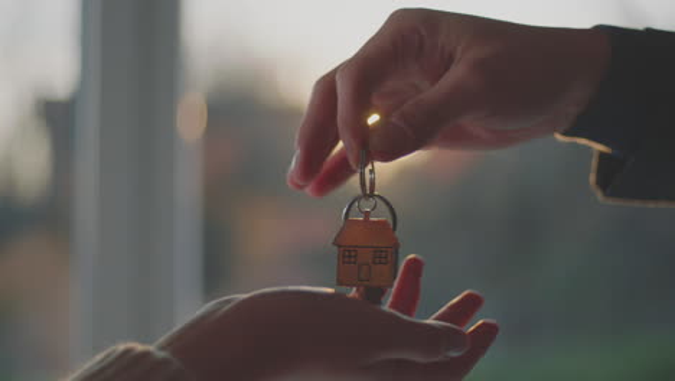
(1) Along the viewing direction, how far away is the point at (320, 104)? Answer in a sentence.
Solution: The camera sees the point at (320, 104) at a depth of 25.6 in.
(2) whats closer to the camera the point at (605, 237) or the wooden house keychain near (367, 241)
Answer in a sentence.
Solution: Of the wooden house keychain near (367, 241) and the point at (605, 237), the one nearer the lens is the wooden house keychain near (367, 241).
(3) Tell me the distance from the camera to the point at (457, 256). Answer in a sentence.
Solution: Seen from the camera, the point at (457, 256) lies at a depth of 34.3 in.
